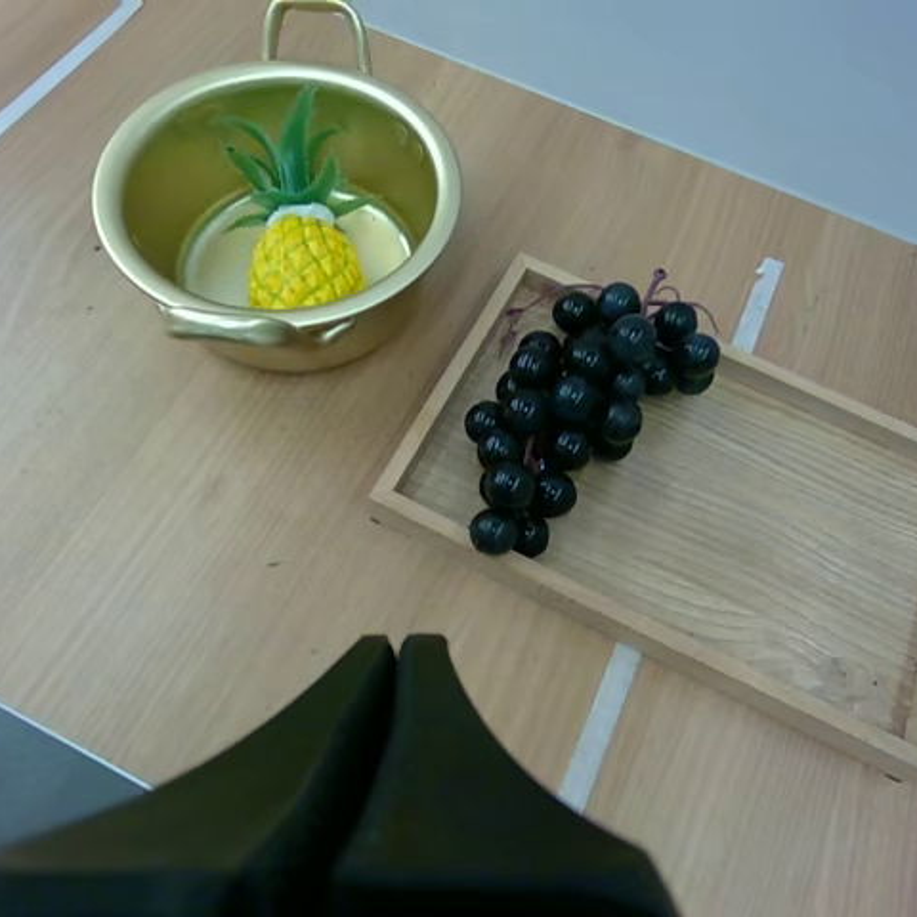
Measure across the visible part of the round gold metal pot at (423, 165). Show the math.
Actual size ≈ 16.0 cm
Edges: (188, 79), (390, 335)
Size in pixels = √((390 − 188)² + (335 − 79)²) = 326 px
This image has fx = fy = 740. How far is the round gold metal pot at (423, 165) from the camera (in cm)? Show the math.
Distance from the camera = focal length × actual size ÷ size in pixels = 740 × 16.0 ÷ 326 = 36.3 cm
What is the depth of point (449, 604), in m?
0.34
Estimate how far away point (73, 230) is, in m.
0.41
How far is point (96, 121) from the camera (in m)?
0.44
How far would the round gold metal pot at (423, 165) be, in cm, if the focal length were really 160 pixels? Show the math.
Distance from the camera = focal length × actual size ÷ size in pixels = 160 × 16.0 ÷ 326 = 7.9 cm
